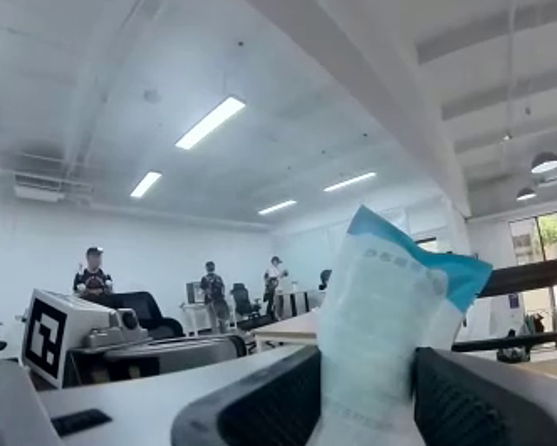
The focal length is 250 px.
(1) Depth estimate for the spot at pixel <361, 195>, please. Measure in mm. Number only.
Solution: 6543
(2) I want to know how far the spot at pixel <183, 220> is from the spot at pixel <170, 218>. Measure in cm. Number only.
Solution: 33.7
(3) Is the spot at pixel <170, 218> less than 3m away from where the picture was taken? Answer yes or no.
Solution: No.
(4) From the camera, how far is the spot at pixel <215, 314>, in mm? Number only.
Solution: 5873
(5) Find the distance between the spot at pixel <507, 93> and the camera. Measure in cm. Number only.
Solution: 282.5
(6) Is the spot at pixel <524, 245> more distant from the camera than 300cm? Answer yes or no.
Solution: Yes.
